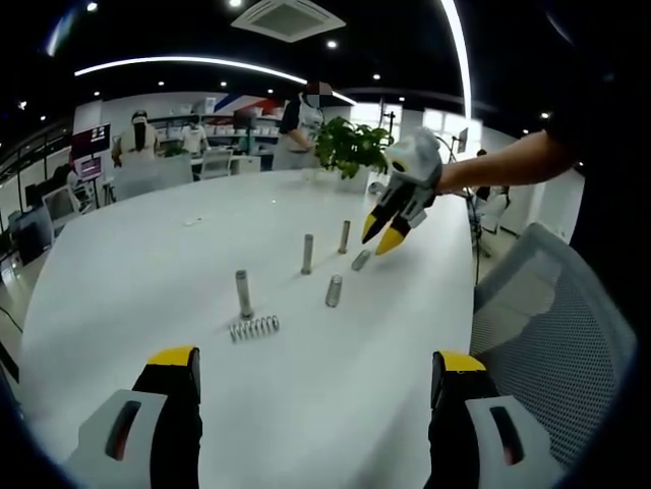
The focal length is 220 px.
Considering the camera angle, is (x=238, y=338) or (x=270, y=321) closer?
(x=238, y=338)

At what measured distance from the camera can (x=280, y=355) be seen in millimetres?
183

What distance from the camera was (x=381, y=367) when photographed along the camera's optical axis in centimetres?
17.9

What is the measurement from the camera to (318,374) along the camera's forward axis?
16.8 centimetres

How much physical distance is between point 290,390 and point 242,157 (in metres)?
3.204

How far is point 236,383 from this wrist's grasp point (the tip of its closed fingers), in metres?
0.098

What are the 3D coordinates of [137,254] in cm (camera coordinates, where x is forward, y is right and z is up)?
(29.4, -34.7, -0.4)

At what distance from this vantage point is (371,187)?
94.3 cm

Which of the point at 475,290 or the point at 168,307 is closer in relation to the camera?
the point at 168,307

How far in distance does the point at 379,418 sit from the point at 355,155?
0.868 m

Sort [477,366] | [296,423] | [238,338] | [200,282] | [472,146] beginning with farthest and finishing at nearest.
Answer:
[472,146]
[200,282]
[238,338]
[296,423]
[477,366]

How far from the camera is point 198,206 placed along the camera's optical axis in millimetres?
559

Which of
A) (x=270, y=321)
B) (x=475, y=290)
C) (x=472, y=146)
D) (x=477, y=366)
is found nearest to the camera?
(x=477, y=366)

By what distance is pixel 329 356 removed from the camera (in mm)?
188

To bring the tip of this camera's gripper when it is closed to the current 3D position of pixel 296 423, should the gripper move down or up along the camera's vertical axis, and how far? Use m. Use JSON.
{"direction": "down", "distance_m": 0.070}

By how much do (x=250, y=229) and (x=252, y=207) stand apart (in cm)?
16.8

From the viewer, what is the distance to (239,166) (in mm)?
2720

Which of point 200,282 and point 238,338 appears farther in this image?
point 200,282

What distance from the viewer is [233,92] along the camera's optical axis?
3714 mm

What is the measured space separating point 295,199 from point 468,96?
4.690 metres

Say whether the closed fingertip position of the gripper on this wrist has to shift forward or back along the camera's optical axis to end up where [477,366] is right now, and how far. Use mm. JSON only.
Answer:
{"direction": "back", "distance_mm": 43}

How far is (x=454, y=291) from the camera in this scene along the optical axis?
0.976 feet

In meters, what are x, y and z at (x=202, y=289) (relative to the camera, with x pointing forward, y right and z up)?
(0.249, -0.157, -0.049)

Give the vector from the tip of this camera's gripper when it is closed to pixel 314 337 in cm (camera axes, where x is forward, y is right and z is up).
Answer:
(9.2, -1.2, -2.9)

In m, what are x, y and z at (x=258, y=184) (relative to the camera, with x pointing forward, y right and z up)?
(0.879, -0.279, 0.292)

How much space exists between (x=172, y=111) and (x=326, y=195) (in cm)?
477.0

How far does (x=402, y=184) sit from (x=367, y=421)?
0.321 m
